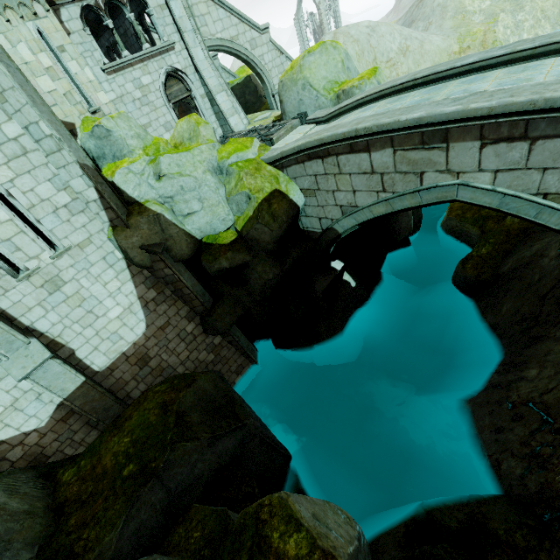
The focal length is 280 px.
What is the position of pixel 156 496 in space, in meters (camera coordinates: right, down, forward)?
(-2.84, 4.98, 6.43)

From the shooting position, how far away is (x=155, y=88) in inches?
474

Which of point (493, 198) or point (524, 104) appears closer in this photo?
point (524, 104)

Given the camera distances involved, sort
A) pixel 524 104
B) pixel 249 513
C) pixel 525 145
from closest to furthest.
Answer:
1. pixel 524 104
2. pixel 525 145
3. pixel 249 513

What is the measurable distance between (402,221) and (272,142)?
693 centimetres

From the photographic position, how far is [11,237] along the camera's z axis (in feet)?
22.5

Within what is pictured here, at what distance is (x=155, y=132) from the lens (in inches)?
490

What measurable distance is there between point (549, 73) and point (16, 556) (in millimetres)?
13759

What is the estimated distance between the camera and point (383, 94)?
8.22 m

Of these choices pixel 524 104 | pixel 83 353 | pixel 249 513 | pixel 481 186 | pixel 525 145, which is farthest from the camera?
pixel 83 353

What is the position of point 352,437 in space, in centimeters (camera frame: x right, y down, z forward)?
(296, 647, 1148)

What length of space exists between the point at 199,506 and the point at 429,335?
11.3 m

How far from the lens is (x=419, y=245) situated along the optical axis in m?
17.1

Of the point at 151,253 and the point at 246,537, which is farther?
the point at 151,253

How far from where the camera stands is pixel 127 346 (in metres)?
9.22

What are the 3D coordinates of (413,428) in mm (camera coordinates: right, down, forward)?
(4836, 5376, 10148)

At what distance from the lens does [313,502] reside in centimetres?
548

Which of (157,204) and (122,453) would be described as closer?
(122,453)

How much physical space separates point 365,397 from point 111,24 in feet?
59.0

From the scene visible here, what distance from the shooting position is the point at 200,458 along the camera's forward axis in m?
7.22

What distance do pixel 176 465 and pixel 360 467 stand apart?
7.26 meters

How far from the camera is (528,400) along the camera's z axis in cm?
723

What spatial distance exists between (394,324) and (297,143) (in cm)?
1002
